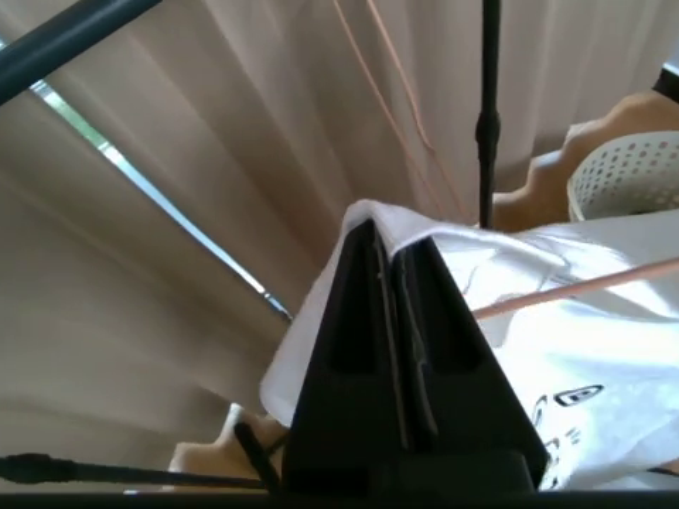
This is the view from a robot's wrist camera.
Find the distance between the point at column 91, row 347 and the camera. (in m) 0.76 m
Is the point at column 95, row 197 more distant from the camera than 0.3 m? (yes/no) yes
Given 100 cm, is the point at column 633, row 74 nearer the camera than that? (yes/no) no
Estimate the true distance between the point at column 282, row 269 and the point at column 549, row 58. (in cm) 75 cm
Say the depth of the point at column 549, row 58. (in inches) 40 in
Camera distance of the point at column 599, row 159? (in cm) 113 cm
